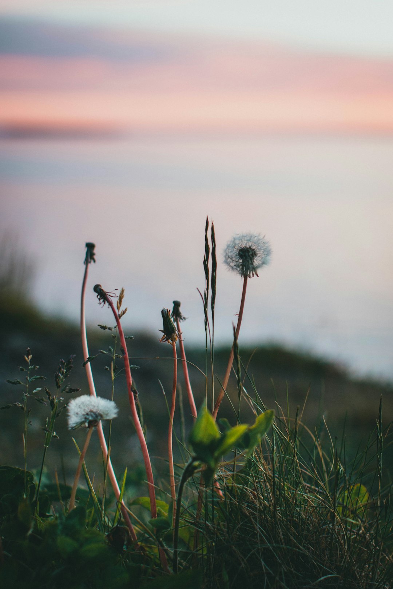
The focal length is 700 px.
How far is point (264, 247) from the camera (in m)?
0.686
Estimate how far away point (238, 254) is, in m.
0.672
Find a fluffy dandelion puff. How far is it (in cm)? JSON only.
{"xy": [89, 411], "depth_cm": 57.3}
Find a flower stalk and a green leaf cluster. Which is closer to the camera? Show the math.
Flower stalk: pixel (92, 388), depth ≈ 61.9 cm
Green leaf cluster: pixel (225, 440), depth ≈ 49.8 cm
Compare the depths: 49.8 < 61.9
Answer: green leaf cluster
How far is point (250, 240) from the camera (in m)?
0.689
